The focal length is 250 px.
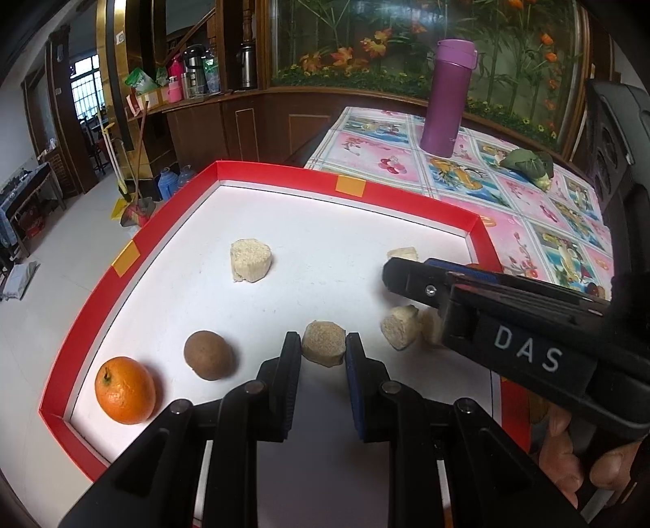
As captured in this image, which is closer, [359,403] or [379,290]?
[359,403]

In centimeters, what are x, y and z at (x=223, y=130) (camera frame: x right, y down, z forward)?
(-51.5, -74.9, 107.3)

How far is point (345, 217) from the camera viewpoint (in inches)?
7.89

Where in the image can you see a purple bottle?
[447,97]

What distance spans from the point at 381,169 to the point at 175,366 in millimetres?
297

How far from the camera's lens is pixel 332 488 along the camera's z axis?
0.080 m

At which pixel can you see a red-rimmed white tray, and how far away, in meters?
(134, 260), 0.135 meters

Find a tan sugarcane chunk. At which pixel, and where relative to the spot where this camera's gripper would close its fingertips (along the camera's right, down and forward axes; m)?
(323, 343), offset (0.001, -0.003, -0.017)

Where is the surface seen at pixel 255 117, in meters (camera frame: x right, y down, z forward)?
(-0.353, -0.832, 1.108)

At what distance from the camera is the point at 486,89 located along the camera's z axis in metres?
0.800

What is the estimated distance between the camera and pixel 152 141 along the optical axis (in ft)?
4.215

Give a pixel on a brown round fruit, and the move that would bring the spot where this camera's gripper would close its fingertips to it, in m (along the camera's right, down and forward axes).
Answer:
[209, 355], offset (-0.050, 0.001, -0.032)

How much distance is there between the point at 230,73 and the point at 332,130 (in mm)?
1167

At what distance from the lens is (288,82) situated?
3.288 ft

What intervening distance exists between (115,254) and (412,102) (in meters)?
1.917

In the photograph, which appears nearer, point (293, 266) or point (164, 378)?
point (164, 378)

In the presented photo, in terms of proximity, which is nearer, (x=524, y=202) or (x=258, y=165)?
(x=258, y=165)

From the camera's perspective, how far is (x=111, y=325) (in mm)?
117

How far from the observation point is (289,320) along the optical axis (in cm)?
13.5

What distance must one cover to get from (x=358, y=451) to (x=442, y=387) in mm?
57

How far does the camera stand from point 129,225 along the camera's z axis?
4.589 feet
